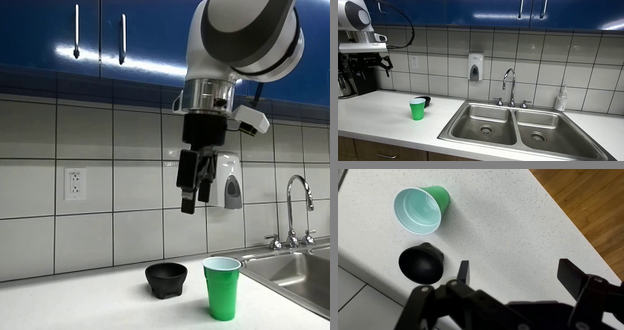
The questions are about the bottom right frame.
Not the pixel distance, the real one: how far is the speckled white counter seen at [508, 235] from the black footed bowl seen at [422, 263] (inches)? 10.2 inches
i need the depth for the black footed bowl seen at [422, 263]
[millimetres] 485 millimetres
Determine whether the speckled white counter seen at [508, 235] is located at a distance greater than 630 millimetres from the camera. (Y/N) N
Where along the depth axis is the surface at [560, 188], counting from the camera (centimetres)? 112.3 centimetres
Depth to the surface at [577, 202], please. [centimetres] 115.5 centimetres
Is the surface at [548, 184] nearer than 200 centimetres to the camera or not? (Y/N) Y
